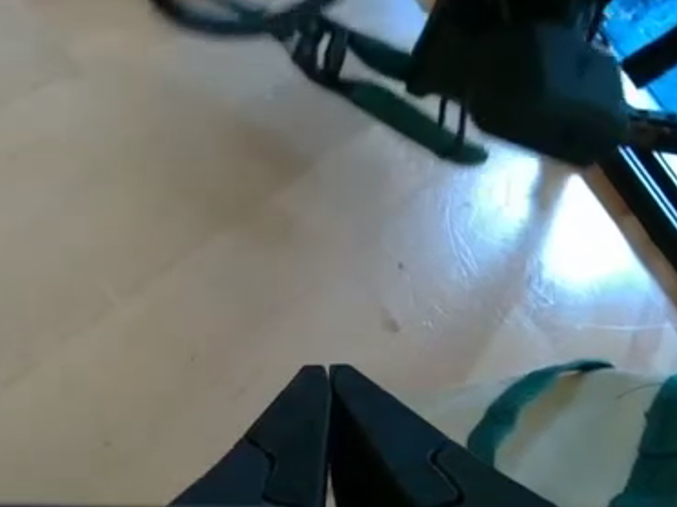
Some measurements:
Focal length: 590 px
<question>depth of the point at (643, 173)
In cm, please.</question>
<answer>Maybe 53.5 cm.</answer>
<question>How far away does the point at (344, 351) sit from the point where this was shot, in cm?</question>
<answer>That's 28.5 cm.</answer>
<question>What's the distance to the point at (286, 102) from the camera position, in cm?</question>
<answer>Somewhere near 33.0 cm.</answer>
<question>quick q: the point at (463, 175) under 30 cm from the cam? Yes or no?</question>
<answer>No</answer>
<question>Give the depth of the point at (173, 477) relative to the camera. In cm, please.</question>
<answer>It's 21.1 cm away.</answer>
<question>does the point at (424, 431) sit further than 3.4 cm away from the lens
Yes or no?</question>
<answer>Yes</answer>
